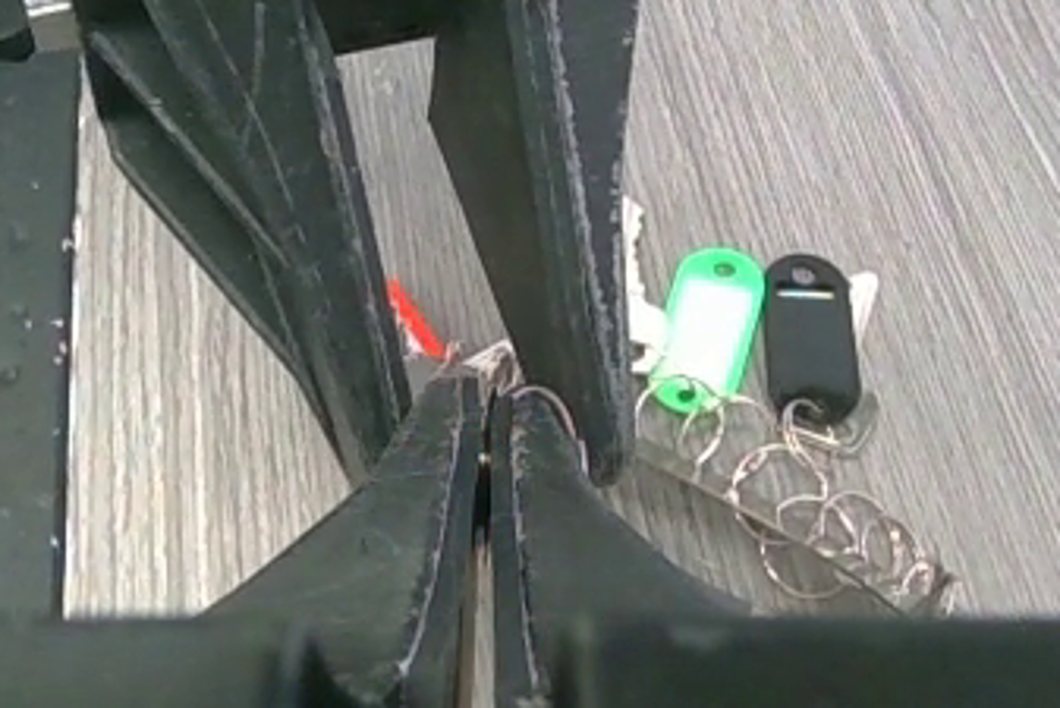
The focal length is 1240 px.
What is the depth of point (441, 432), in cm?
12.8
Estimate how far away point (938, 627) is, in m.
0.034
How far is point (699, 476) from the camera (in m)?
0.280
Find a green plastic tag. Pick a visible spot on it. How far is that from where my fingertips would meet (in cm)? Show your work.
Where the fingertips would meet: at (481, 427), depth ≈ 14.9 cm
Green plastic tag: at (721, 281), depth ≈ 30.3 cm
Ahead = object depth − fingertip depth = 30.3 − 14.9 = 15.4 cm
Right of the fingertips ≈ 5.6 cm
Down from the fingertips ≈ -1.7 cm
Distance = √(ahead² + right² + down²) = √(15.4² + 5.6² + (-1.7)²) = 16.5 cm
